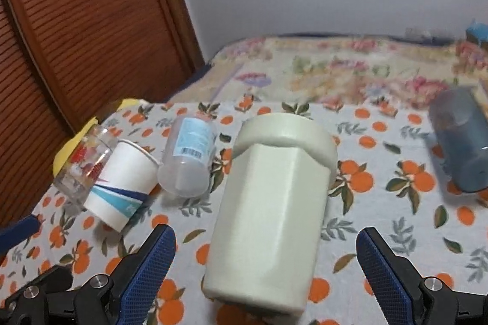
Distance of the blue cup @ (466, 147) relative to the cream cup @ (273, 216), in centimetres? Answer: Close to 18.4 centimetres.
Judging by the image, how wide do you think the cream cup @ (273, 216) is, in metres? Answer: Best guess: 0.071 metres.
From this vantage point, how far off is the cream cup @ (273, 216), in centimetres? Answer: It's 15.5 centimetres away.
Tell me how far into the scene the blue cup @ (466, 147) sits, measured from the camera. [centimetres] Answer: Somewhere near 18.7 centimetres.
